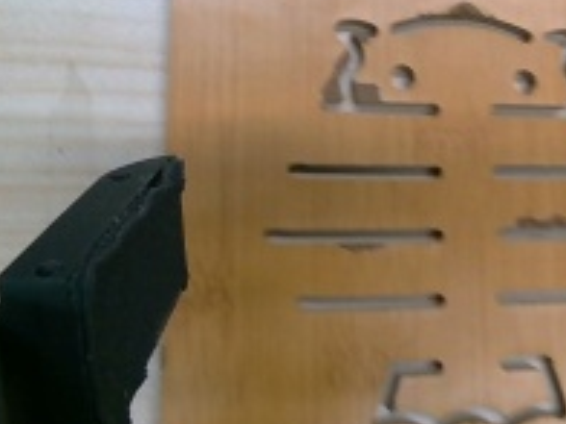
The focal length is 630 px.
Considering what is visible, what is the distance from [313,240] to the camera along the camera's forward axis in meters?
0.149

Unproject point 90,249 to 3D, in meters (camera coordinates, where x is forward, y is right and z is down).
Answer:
(0.074, -0.022, 0.004)

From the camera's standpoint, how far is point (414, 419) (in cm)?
14.8

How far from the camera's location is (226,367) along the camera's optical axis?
0.146m

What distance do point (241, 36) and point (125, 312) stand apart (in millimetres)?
90

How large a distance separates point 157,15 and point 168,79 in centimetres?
1.6

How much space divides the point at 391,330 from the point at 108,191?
3.27 inches

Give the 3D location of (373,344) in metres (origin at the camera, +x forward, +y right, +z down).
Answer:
(0.148, 0.022, 0.031)

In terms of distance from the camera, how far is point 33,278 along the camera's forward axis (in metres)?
0.070

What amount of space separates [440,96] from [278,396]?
8.2 centimetres

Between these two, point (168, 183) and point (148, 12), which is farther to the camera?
point (148, 12)

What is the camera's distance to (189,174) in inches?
5.82

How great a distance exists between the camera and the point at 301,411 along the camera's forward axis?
0.147 meters

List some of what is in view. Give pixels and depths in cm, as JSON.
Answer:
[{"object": "board", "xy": [440, 212], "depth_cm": 15.1}]

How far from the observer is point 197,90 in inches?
5.88

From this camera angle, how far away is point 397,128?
0.498 ft
